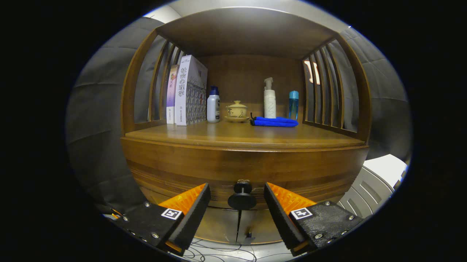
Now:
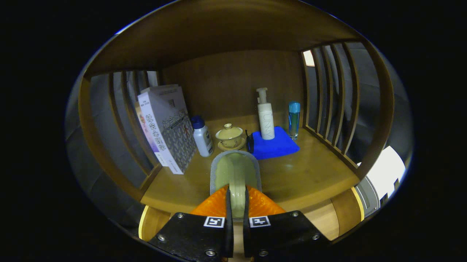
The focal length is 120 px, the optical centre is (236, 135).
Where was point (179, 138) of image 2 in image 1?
[195, 98]
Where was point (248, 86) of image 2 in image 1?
[258, 81]
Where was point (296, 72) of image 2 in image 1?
[298, 76]
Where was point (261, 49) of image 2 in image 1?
[272, 57]
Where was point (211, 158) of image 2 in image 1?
[216, 123]
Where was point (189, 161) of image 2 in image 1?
[194, 122]
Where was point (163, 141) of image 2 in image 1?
[185, 88]
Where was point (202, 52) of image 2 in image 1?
[230, 51]
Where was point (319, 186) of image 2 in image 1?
[321, 139]
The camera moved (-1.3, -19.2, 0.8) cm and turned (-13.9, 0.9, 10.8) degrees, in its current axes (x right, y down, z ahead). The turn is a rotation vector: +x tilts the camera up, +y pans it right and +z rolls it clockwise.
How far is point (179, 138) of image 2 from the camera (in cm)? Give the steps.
Same point in image 1: (195, 98)
Lens distortion: too large to triangulate
Depth ≈ 29.1 cm
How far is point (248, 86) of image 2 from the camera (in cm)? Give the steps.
Same point in image 1: (258, 81)
Lens distortion: too large to triangulate
Depth ≈ 36.7 cm
